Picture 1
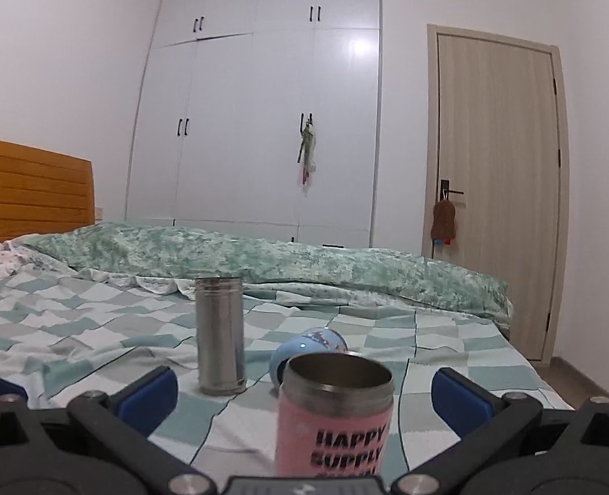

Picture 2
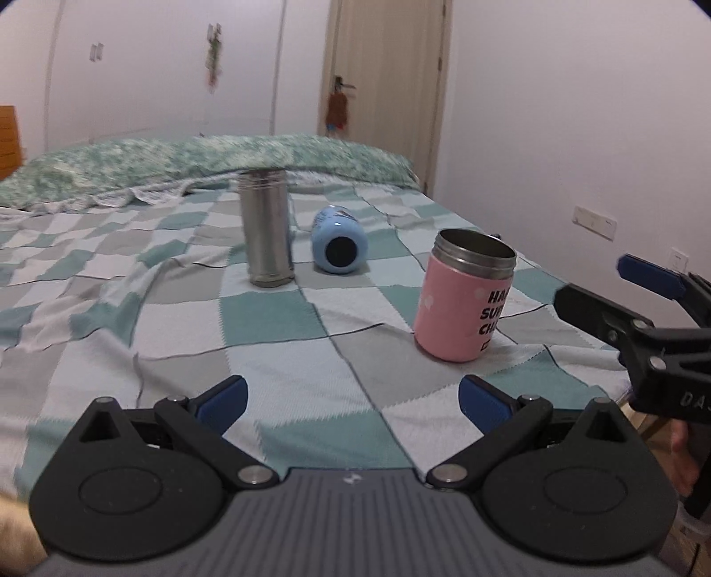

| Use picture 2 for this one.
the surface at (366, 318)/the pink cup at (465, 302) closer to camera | pink cup at (465, 302) |
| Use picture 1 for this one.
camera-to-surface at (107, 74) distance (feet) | 7.0 |
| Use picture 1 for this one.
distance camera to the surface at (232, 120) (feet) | 7.6 |
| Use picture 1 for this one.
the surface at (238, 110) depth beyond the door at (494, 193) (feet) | 1.0 |
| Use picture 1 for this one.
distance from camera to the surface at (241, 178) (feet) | 7.6 |
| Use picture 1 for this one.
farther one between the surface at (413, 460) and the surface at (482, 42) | surface at (482, 42) |
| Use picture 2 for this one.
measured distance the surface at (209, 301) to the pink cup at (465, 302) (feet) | 0.9 |
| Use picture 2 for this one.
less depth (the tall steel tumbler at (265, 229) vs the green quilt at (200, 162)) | tall steel tumbler |
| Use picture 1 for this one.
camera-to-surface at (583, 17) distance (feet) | 5.0 |
